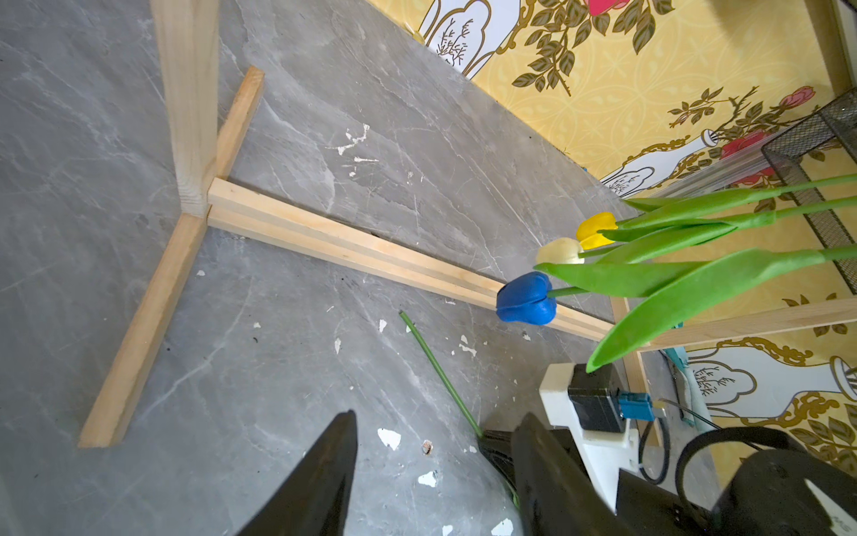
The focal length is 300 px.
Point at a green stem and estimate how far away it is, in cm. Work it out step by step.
Pixel: (403, 313)
Edge pixels: (401, 311), (482, 437)
Apparent span = √((482 − 401)² + (437 − 311)²) = 150 px
Physical span ≈ 13.7 cm
Distance from the camera = focal length × physical span ÷ apparent span = 300 × 13.7 ÷ 150 = 27.4 cm
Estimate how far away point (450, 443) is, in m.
0.27
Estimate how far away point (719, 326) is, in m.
0.40
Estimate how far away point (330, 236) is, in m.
0.23
